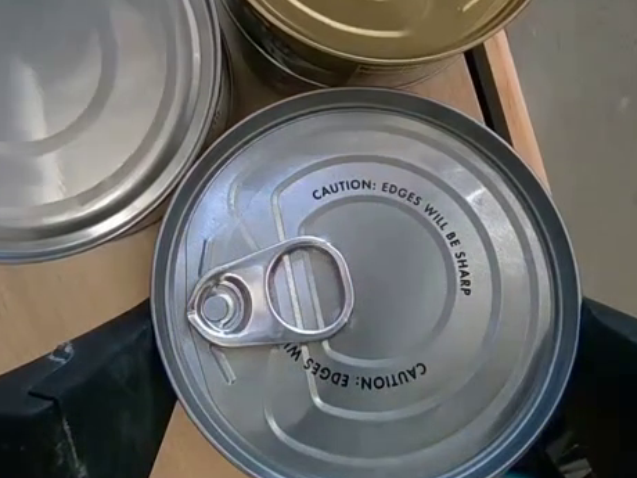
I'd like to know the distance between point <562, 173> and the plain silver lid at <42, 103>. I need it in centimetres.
118.3 cm
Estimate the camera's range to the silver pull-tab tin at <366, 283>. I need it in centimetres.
8.9 cm
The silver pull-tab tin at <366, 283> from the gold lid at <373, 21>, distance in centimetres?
5.6 cm
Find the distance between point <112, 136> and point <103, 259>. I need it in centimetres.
7.8 cm
